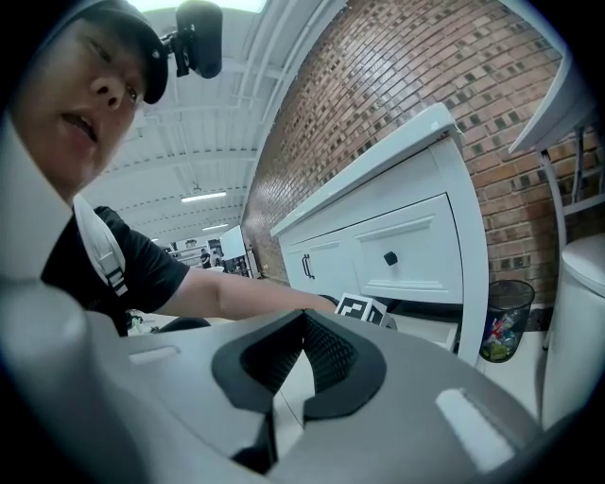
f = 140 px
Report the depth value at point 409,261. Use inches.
around 11.1 inches
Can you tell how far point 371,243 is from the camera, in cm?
around 36.6 centimetres
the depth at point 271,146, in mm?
around 1967 millimetres
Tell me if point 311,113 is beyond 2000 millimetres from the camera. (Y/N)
N
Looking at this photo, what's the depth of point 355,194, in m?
around 0.378 metres
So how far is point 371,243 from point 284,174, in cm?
around 173.9 centimetres
